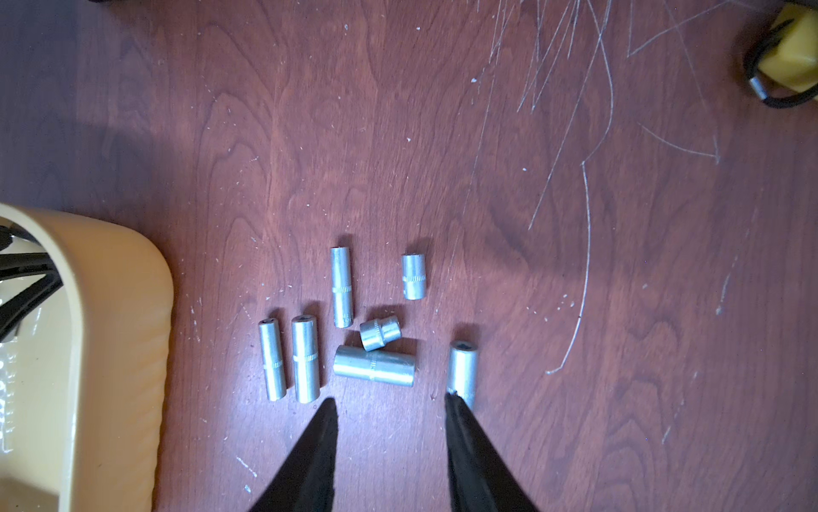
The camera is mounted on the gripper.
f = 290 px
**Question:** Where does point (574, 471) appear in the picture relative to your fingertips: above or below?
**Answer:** below

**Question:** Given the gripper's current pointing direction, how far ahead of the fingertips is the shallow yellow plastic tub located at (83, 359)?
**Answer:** 37 millimeters

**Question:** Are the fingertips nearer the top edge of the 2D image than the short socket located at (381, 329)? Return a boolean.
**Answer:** false

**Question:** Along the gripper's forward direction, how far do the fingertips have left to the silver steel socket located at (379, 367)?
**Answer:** 57 millimeters

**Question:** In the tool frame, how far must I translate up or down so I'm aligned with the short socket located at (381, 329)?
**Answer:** down 22 millimeters

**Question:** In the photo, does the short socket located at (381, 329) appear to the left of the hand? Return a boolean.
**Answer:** true

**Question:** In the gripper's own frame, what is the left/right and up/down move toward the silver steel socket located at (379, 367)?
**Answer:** left 12 millimeters and down 40 millimeters

